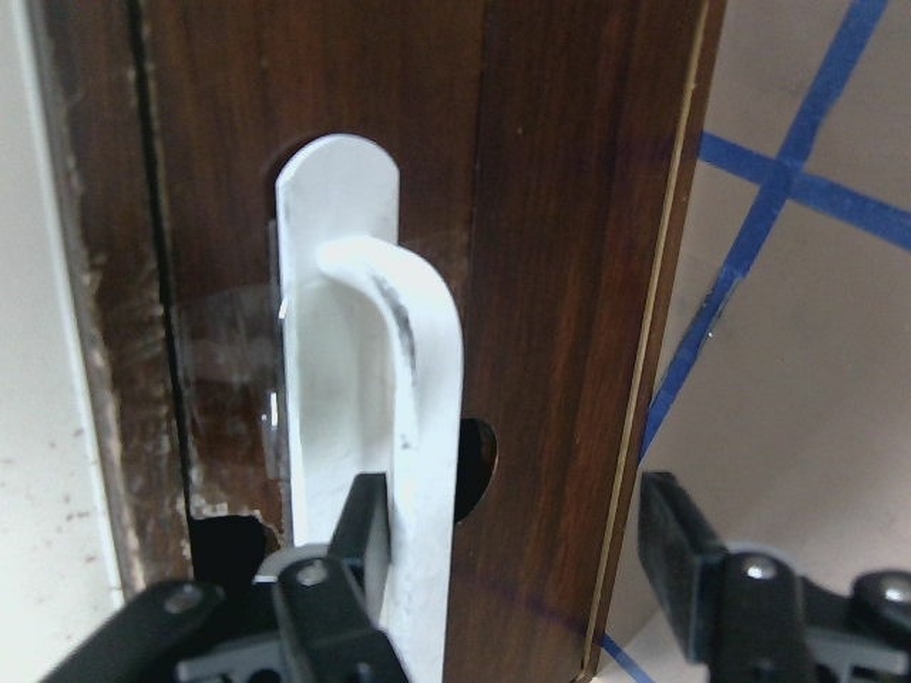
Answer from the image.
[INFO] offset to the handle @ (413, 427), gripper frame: Left: 2.1 centimetres, up: 2.7 centimetres, back: 2.5 centimetres.
